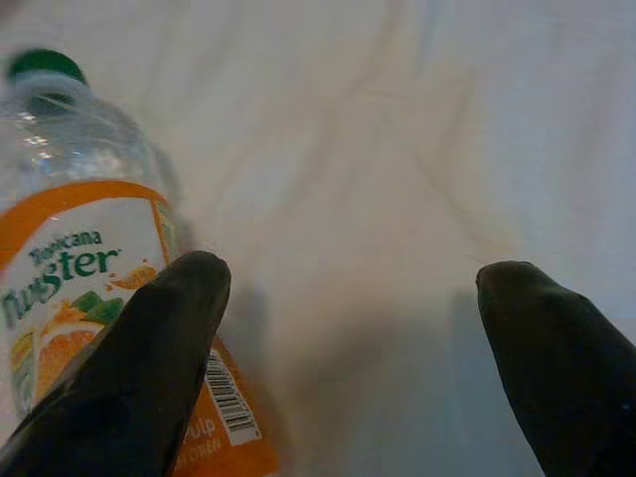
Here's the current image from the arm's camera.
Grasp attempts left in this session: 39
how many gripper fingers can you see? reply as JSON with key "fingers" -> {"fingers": 2}
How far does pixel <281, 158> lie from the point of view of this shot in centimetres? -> 17.1
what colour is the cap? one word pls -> Green
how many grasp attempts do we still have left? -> There are 39 grasp attempts left.
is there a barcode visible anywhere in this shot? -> Yes, on the label.
